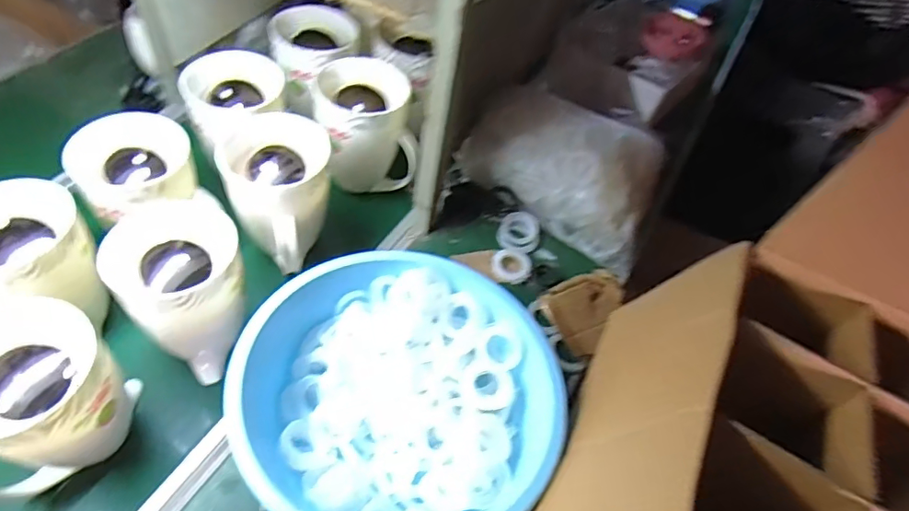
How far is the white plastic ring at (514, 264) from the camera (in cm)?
85.0
